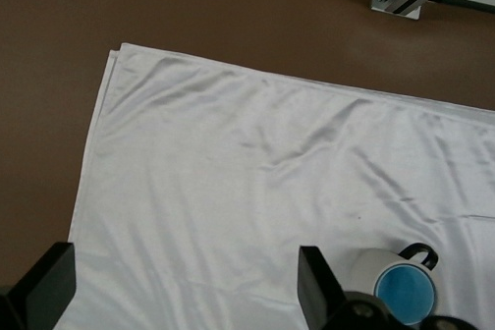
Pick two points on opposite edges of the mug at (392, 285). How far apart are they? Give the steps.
True span ~ 12.1 cm
Endpoints: (349, 288), (438, 282)
Span in pixels = sqrt((438 - 349)**2 + (288 - 282)**2) = 89 px
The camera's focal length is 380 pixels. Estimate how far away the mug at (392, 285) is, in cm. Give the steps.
Distance from the camera = focal length * true span / span in pixels = 380 * 12.1 / 89 = 51.7 cm
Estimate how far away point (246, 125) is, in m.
0.606
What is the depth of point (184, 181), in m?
0.598
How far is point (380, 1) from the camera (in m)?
0.619
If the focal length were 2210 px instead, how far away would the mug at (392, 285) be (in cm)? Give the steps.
Distance from the camera = focal length * true span / span in pixels = 2210 * 12.1 / 89 = 300.5 cm
